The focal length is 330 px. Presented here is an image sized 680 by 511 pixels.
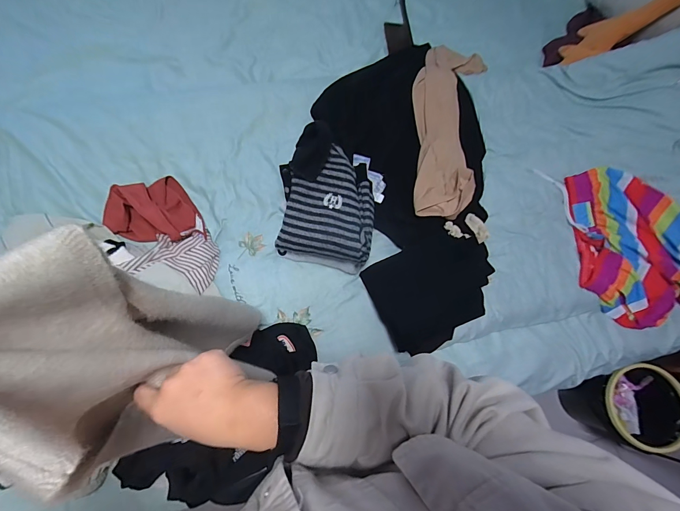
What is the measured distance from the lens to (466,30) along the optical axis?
1232 millimetres

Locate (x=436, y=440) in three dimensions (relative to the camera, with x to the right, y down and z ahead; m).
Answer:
(0.072, 0.138, 0.247)

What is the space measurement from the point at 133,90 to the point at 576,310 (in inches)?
60.27

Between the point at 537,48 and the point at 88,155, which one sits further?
the point at 537,48

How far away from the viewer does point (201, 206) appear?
943mm

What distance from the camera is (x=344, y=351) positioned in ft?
2.686

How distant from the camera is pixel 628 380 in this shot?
1.242 metres

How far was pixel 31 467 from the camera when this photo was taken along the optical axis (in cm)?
18.1

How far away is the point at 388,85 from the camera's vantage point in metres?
1.062

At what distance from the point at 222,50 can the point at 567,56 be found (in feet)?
3.797

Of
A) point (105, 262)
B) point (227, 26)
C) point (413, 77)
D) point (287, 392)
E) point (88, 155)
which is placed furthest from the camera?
point (227, 26)

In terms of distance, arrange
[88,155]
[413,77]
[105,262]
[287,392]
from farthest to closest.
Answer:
[413,77] → [88,155] → [287,392] → [105,262]

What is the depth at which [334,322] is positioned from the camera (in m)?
0.841

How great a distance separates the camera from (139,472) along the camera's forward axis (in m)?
0.722

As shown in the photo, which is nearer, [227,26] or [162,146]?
[162,146]

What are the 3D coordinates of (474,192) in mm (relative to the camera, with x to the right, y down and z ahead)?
(387, -182, 950)

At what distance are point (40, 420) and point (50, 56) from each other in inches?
56.07

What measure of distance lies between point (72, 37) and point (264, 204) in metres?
0.972

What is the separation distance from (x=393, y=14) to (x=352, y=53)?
0.251 metres

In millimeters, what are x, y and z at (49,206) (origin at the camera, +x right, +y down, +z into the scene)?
(-772, -130, 880)

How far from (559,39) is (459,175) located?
690mm

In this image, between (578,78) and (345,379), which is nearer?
(345,379)

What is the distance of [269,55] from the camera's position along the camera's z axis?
1.166m
